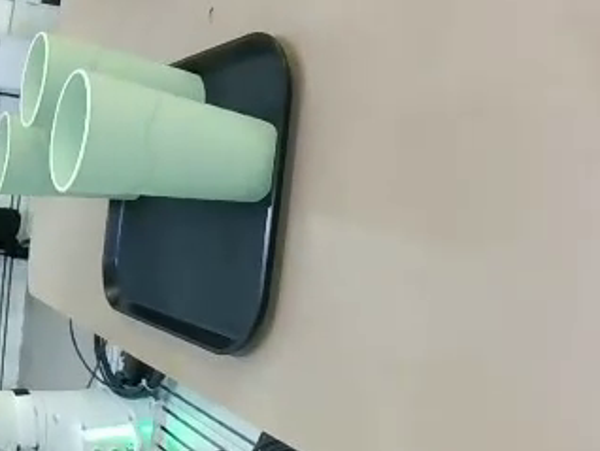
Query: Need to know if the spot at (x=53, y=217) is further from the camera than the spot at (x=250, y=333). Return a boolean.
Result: True
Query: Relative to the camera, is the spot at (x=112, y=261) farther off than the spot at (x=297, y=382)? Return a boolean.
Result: True
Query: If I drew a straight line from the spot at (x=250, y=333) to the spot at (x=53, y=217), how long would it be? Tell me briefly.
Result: Straight line: 60.7 cm.
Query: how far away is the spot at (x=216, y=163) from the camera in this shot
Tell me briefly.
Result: 48.6 cm from the camera.
